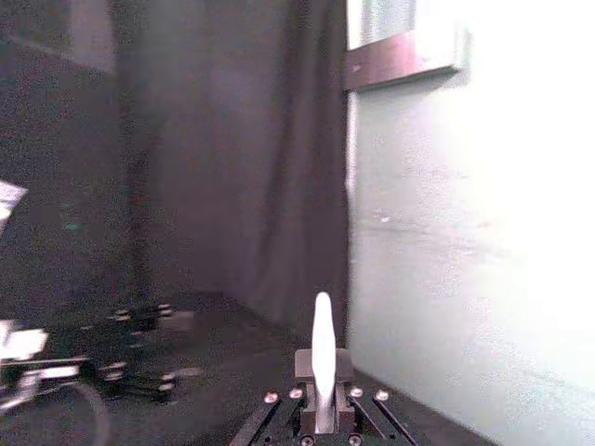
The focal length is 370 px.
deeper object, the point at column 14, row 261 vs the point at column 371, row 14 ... point at column 371, row 14
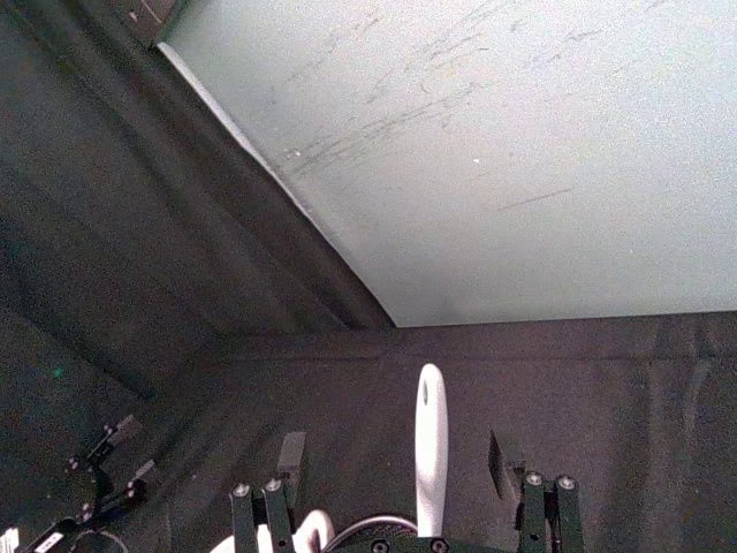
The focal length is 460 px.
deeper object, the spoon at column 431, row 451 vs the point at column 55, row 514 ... point at column 55, row 514
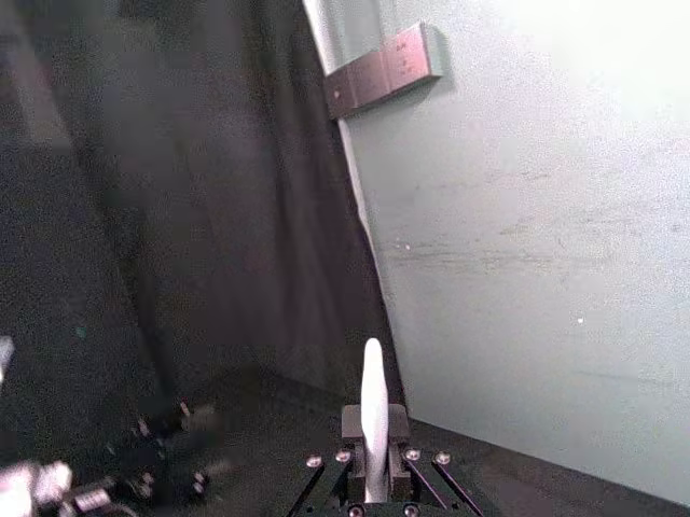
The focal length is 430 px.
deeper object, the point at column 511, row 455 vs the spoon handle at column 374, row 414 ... point at column 511, row 455
